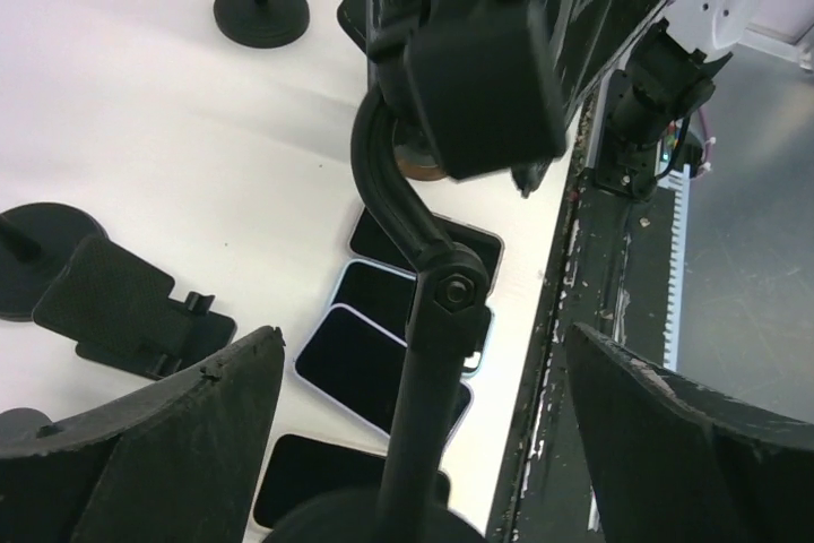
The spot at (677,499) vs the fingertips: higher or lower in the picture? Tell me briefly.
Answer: The spot at (677,499) is lower in the picture.
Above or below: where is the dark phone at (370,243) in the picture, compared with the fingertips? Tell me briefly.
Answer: In the picture, the dark phone at (370,243) is above the fingertips.
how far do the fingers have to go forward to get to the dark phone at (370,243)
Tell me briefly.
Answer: About 24.7 cm along the axis.
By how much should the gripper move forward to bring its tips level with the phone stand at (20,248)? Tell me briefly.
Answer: 19.4 cm from the fingertips.
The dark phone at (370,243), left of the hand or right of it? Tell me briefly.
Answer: My answer: left.
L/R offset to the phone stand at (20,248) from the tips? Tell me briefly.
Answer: 33.7 cm left to line up with the phone stand at (20,248).
